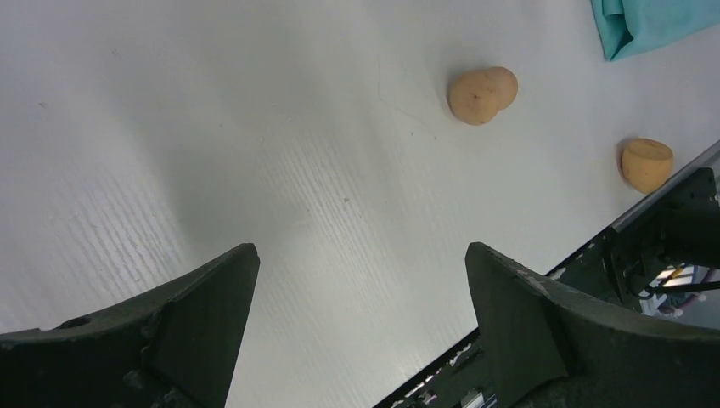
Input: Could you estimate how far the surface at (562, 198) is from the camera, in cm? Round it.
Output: 34 cm
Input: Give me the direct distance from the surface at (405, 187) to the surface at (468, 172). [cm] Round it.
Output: 6 cm
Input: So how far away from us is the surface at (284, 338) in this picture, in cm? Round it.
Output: 24 cm
